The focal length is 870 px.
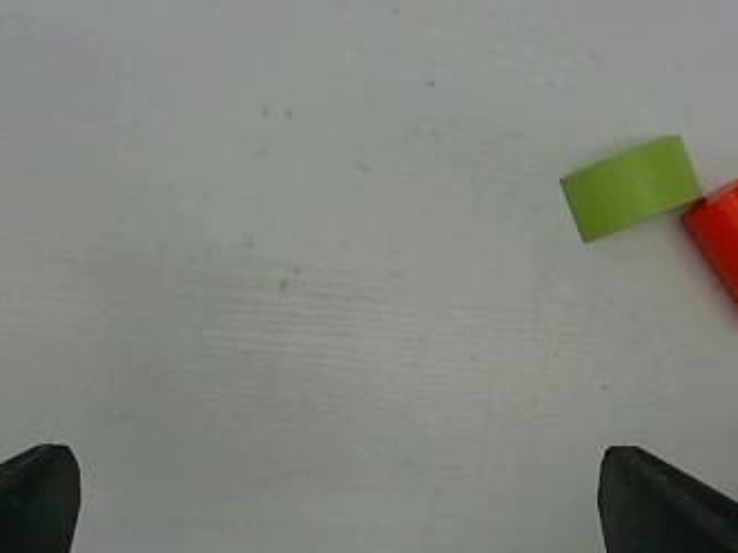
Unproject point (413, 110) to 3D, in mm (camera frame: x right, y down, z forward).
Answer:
(15, -57, 308)

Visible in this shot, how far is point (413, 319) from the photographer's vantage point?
29.4 cm

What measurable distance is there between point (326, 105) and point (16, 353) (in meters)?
0.129

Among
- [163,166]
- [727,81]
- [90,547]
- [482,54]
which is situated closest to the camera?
[90,547]

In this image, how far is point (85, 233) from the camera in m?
0.276

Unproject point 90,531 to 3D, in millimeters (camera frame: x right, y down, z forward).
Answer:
(-85, 78, 259)

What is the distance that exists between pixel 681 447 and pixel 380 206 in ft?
0.454

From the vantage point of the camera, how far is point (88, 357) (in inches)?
10.57

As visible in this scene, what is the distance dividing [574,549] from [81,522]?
0.163 metres

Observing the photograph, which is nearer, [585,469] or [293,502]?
[293,502]

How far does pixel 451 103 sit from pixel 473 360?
90 millimetres

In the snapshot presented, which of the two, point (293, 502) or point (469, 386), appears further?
point (469, 386)

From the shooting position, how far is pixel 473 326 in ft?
0.979

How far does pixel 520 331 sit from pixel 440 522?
7.2 centimetres

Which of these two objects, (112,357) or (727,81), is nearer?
(112,357)

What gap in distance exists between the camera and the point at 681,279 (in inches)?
12.58

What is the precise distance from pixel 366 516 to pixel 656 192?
151 mm

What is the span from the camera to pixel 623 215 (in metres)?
0.307

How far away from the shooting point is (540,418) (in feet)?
0.977

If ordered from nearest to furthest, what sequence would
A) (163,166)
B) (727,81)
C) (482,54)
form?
(163,166) → (482,54) → (727,81)

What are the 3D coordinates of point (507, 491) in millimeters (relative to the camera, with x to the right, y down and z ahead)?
(47, 73, 290)

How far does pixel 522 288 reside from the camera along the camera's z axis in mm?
305

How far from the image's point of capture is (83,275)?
0.273 metres
